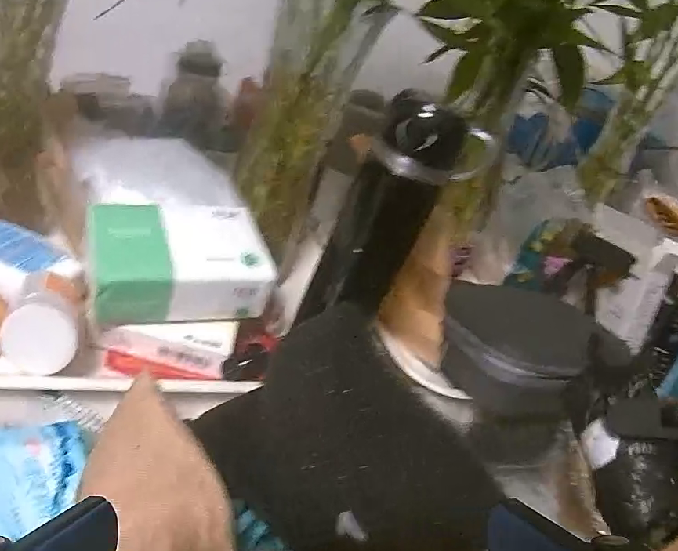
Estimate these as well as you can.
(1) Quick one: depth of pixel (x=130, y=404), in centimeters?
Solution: I'd say 26.3 cm.
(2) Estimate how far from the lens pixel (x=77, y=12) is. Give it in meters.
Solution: I'd estimate 0.834 m.
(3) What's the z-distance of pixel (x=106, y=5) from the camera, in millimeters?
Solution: That's 848 mm.
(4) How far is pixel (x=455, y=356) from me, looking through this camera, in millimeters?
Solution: Looks like 509 mm.
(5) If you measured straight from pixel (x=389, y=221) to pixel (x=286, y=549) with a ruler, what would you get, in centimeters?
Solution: 26.3 cm or so.
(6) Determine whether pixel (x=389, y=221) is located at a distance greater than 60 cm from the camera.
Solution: nope
